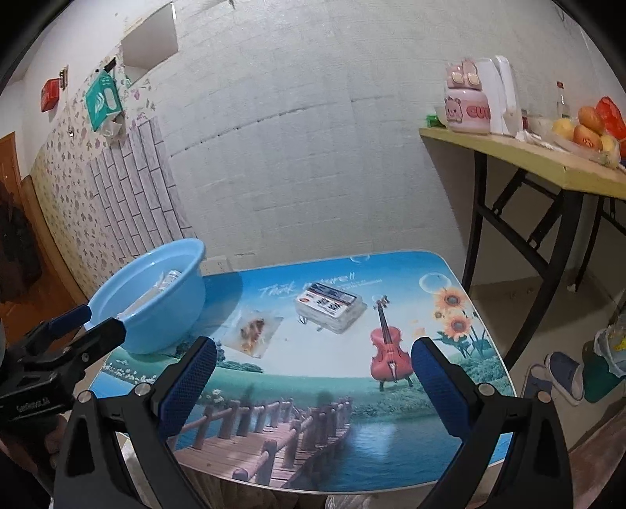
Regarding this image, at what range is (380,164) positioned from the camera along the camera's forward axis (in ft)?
2.276

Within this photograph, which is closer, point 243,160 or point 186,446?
point 186,446

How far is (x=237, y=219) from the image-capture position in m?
0.864

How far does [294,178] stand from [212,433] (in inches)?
29.05

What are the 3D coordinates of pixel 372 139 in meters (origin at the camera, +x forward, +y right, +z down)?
(0.651, 0.183, -0.403)

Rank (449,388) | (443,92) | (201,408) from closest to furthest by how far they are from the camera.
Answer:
(449,388)
(201,408)
(443,92)

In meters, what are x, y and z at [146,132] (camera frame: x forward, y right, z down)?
(0.667, -0.669, -0.548)

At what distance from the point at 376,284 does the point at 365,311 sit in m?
0.059

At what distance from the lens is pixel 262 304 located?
0.357 metres

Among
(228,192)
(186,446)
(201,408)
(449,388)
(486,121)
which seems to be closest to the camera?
(449,388)

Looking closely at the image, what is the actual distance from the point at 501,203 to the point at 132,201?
4.657ft

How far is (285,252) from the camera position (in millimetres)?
924

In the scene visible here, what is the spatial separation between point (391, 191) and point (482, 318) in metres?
0.693

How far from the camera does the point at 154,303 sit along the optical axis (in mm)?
237

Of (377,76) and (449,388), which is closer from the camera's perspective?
(449,388)

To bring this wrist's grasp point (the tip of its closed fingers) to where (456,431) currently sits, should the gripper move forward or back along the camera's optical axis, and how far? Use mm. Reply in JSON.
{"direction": "back", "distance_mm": 73}

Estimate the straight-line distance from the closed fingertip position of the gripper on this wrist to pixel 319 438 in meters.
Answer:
0.121

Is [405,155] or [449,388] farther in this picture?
[405,155]

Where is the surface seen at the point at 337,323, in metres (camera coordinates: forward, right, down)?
(0.270, 0.027, 0.063)

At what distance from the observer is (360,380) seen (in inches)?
8.63

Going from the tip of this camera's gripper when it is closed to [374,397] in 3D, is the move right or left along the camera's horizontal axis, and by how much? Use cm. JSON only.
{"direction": "right", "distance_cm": 5.6}

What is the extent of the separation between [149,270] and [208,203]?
499mm

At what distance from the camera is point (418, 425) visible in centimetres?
16.2

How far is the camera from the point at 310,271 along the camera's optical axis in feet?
1.354

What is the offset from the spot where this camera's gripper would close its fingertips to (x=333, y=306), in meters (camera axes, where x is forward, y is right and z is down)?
(0.156, 0.023, 0.009)

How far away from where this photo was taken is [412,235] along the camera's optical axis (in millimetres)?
821

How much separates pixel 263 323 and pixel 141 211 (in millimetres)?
996
